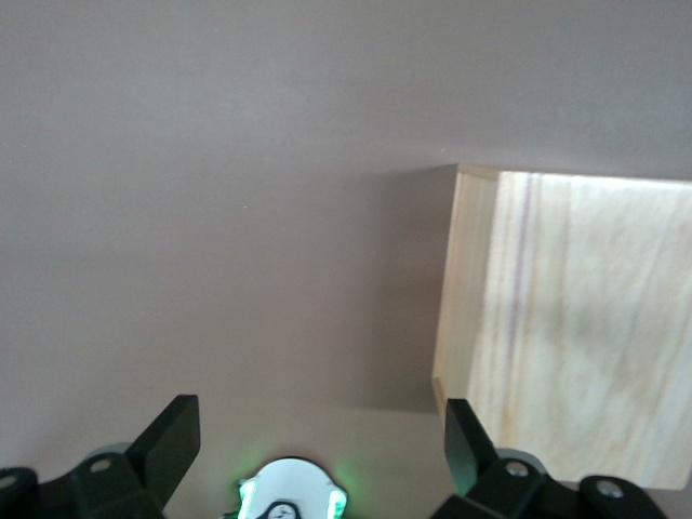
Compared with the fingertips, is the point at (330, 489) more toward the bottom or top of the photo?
bottom
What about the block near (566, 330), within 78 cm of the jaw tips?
yes
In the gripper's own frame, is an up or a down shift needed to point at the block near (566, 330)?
down
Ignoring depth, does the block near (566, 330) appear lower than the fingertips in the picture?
no
